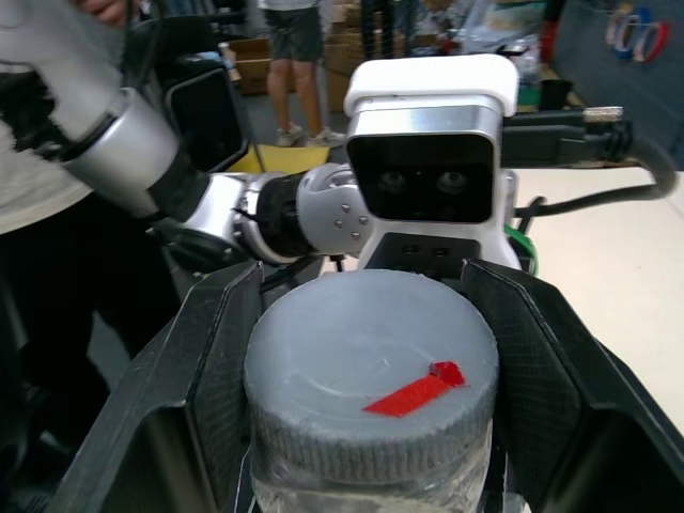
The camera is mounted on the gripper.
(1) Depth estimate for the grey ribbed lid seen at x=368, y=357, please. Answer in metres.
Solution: 0.074m.
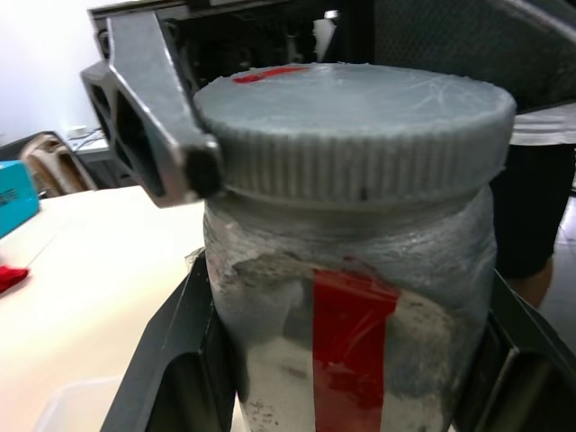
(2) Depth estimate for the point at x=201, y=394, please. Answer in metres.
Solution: 0.061m.
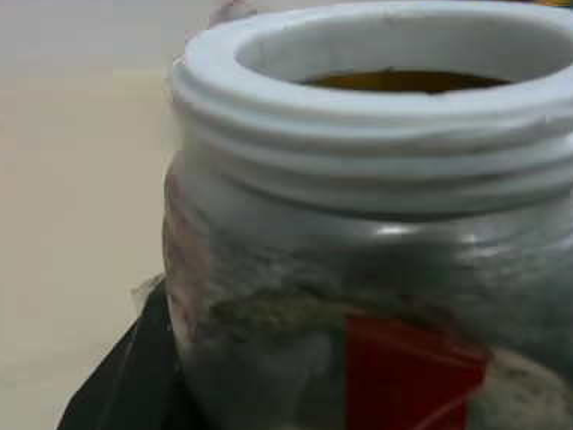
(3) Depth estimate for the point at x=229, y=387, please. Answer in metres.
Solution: 0.060m.
